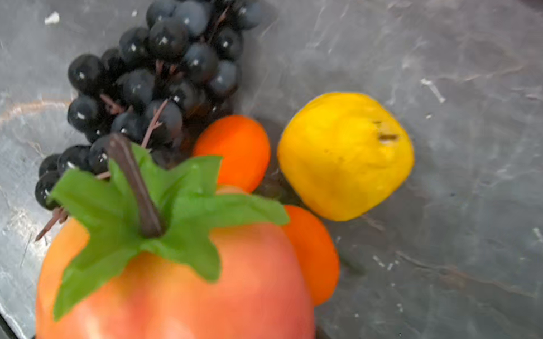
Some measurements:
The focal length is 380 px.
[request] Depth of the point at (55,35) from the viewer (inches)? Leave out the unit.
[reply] 8
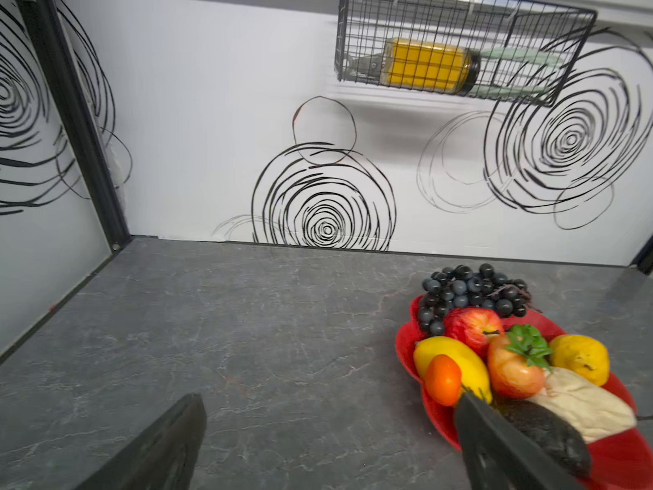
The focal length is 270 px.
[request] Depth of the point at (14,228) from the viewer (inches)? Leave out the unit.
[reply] 16
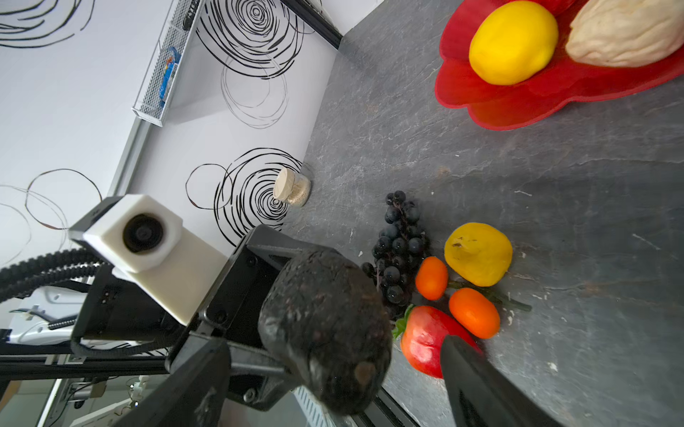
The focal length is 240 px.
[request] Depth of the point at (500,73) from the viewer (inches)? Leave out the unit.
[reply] 10
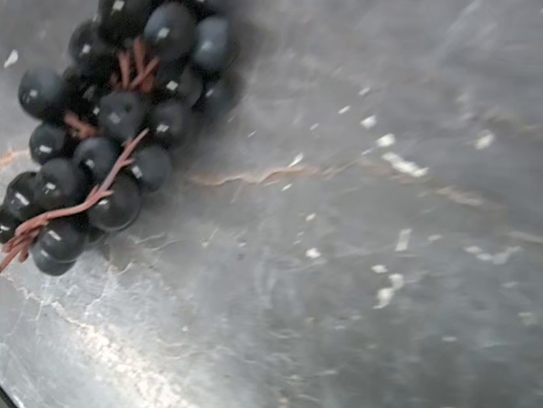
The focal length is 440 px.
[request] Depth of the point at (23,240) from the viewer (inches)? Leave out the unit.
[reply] 6
